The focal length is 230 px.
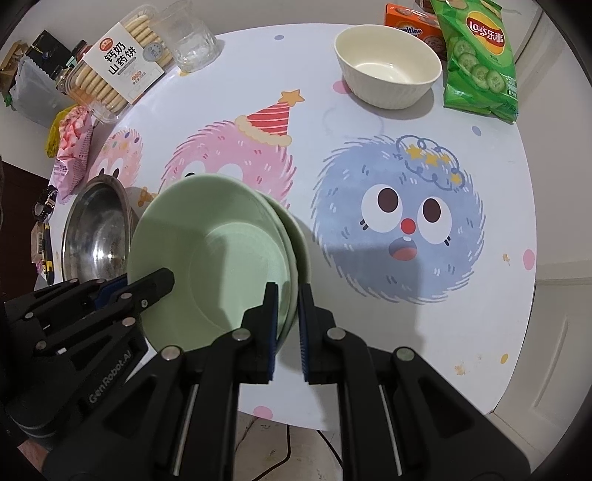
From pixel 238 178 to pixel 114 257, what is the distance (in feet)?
0.661

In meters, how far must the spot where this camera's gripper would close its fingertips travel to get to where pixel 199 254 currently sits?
0.080

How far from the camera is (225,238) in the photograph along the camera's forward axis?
16.3cm

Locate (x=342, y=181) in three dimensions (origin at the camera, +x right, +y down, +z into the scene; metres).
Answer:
(0.051, -0.047, 0.201)

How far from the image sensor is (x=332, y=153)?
207 mm

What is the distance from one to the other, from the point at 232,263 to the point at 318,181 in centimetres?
10.8

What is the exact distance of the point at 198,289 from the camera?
0.163 metres

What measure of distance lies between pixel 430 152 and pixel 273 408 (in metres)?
0.303

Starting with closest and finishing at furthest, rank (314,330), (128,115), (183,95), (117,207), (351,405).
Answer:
(351,405)
(314,330)
(117,207)
(183,95)
(128,115)

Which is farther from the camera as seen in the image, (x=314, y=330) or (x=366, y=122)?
(x=366, y=122)

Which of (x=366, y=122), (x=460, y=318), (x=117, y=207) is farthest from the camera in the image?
(x=117, y=207)

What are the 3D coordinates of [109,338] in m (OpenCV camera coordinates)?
(-0.077, 0.046, 0.069)

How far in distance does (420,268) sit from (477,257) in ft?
0.230

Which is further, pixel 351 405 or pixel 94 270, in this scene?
pixel 94 270

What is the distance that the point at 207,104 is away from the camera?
0.250m

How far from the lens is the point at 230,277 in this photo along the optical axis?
0.522ft

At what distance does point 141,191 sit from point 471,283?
0.389m

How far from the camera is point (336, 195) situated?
200mm

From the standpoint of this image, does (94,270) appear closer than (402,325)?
No

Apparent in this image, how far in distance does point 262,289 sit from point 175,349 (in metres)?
0.088

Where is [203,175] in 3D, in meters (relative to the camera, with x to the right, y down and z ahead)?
(-0.048, -0.034, 0.124)

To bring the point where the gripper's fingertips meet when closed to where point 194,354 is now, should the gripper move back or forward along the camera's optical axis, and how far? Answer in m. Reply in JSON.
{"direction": "back", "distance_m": 0.059}

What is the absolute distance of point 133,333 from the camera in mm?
78

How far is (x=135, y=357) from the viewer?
7.5 cm

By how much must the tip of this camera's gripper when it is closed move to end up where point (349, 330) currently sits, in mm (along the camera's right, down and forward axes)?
(54, 48, 50)

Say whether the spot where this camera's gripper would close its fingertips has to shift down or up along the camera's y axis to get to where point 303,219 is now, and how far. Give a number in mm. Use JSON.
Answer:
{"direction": "up", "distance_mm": 49}

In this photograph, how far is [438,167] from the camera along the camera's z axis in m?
0.184
